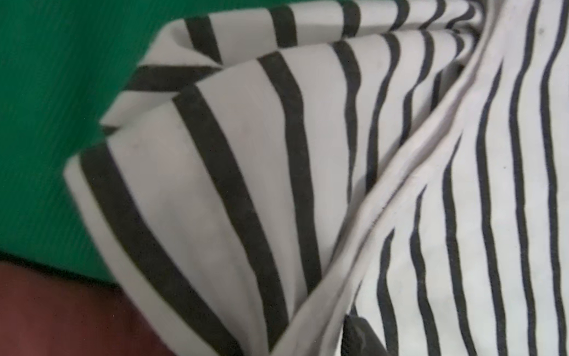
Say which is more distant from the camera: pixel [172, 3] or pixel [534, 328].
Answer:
I think pixel [534, 328].
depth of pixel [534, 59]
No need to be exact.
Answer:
5 inches from the camera.
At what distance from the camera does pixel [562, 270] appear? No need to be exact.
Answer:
I'd estimate 6 inches.
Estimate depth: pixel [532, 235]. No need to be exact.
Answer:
Roughly 6 inches.
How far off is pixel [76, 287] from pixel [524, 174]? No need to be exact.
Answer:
Roughly 6 inches.
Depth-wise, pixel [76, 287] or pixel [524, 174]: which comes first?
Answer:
Going with pixel [76, 287].
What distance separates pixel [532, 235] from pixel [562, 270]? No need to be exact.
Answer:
Estimated: 1 inch.
